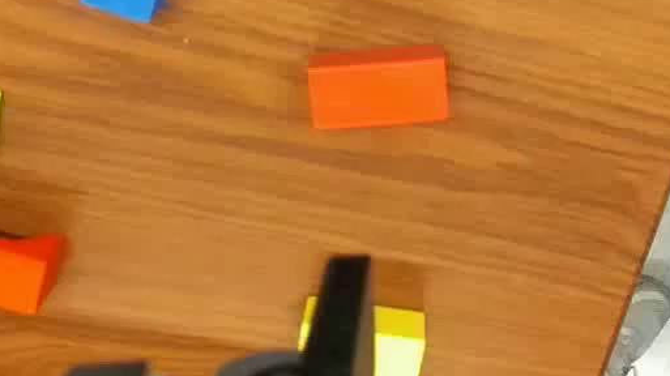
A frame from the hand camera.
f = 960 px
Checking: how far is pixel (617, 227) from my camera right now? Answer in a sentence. From where the picture was taken, pixel (617, 227) is about 0.458 meters away.
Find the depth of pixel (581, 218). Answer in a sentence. In camera coordinates, pixel (581, 218) has a depth of 0.458 meters.
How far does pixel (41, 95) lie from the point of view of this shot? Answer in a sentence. Judging by eye, pixel (41, 95) is 0.464 meters from the camera.
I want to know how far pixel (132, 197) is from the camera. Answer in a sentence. The depth of pixel (132, 197) is 0.478 meters.
